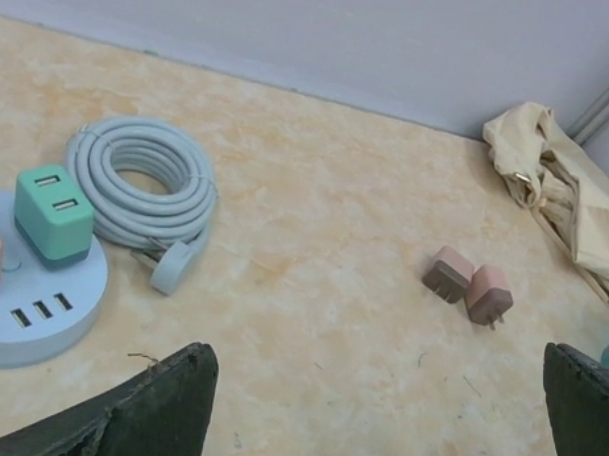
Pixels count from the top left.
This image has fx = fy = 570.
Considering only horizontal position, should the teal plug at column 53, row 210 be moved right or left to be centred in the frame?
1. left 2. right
2.
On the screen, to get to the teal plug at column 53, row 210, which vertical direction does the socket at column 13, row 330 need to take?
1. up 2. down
1.
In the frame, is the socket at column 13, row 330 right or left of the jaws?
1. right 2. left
2.
